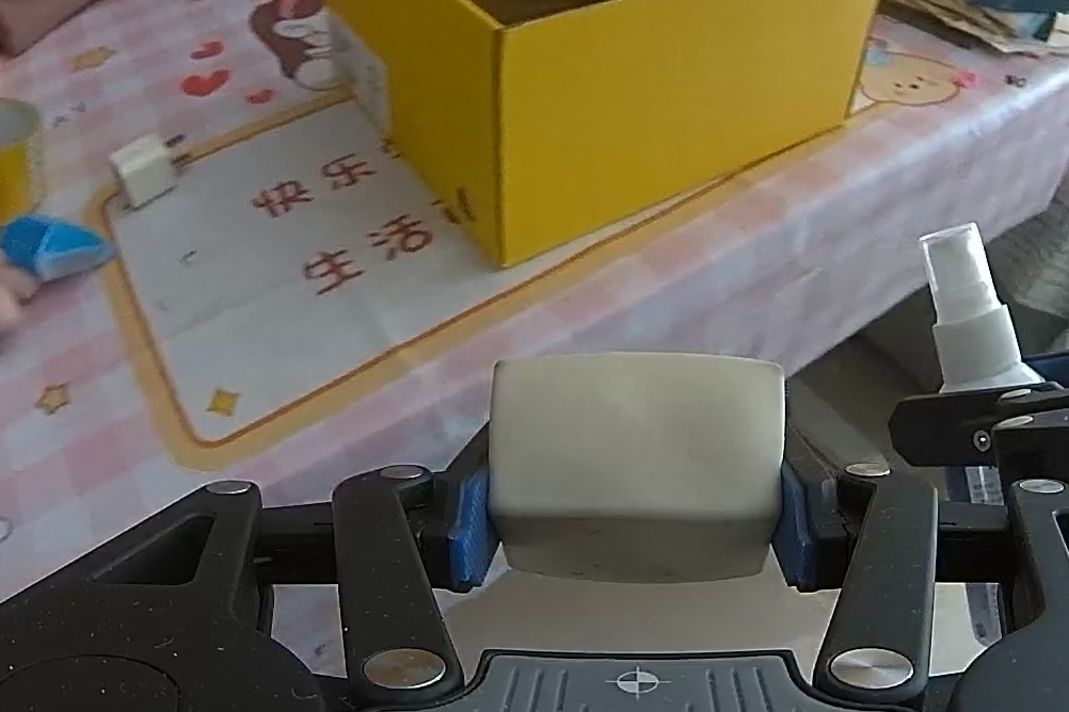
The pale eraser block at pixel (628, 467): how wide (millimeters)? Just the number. 43
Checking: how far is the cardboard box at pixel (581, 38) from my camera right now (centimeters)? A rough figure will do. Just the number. 29
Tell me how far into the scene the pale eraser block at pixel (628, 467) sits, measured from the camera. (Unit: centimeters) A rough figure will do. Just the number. 11
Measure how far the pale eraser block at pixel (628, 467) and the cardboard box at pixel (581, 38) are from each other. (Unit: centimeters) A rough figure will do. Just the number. 21
